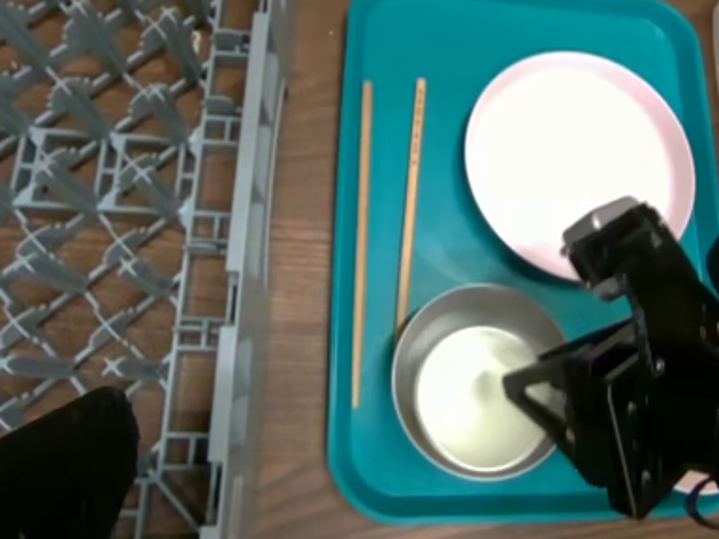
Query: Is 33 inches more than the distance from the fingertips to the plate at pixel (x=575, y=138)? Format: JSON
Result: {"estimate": true}
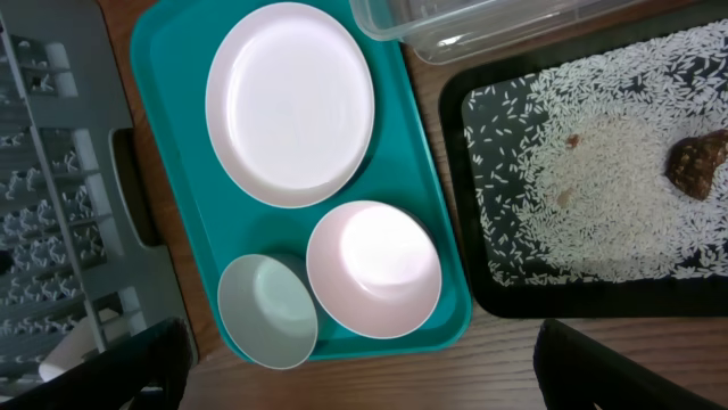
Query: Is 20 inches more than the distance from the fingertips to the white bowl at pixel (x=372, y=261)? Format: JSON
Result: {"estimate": true}
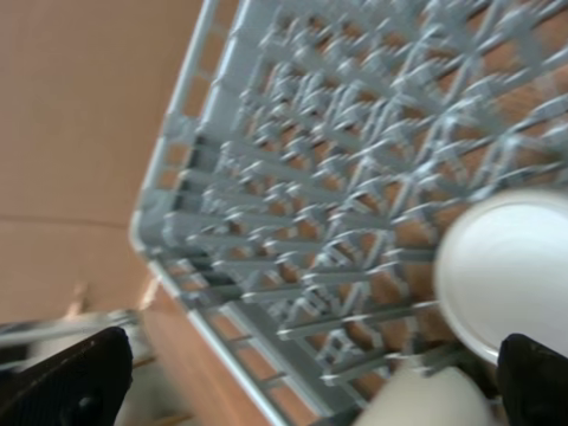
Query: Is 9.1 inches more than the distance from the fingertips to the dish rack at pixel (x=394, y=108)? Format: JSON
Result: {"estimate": false}
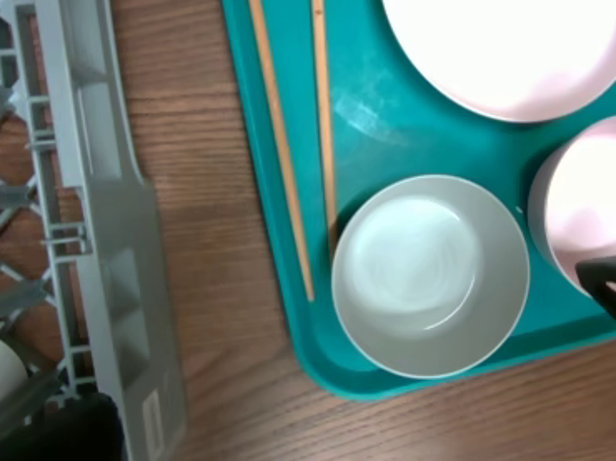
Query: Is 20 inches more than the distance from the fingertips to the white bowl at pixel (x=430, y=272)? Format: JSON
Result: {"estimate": true}
